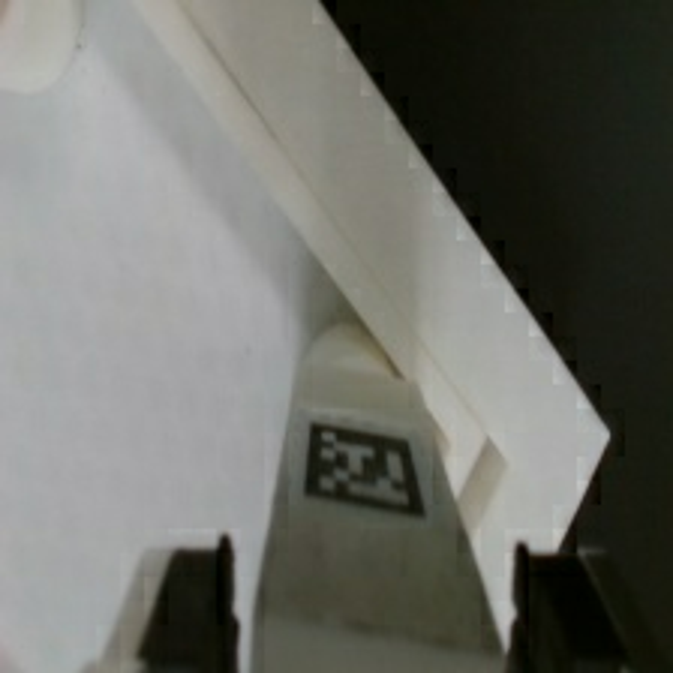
[request] what is distance of pixel (7, 304) to the camera
[reply] 140 millimeters.
[request] What is the direct line distance between pixel (268, 115) and pixel (112, 497)?
[reply] 86 millimeters.
[request] depth of pixel (112, 127)
[reply] 135 millimeters.
[request] What is the direct line distance between pixel (7, 304) and pixel (395, 443)?
[reply] 121 millimeters.
[request] Figure out whether pixel (268, 115) or pixel (76, 73) is nearer the camera.
[reply] Pixel (268, 115).
[request] Checking: how far is pixel (97, 118) from pixel (76, 73)?
[reply] 9 millimeters.
